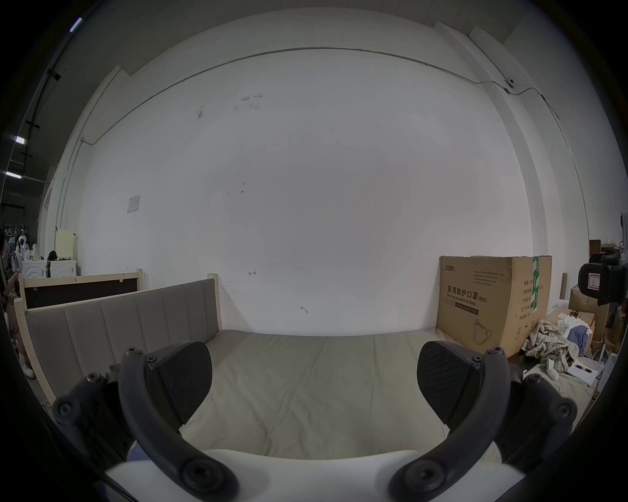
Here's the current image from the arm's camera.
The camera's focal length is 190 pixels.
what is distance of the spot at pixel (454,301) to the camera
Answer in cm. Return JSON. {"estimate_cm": 90.6}
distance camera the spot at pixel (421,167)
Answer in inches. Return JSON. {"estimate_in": 43.5}
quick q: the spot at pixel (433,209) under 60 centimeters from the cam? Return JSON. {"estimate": false}
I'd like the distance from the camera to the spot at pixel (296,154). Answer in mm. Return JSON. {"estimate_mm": 1155}
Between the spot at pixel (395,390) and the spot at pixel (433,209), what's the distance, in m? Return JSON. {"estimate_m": 1.125}
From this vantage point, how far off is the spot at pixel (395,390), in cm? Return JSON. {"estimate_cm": 52.2}
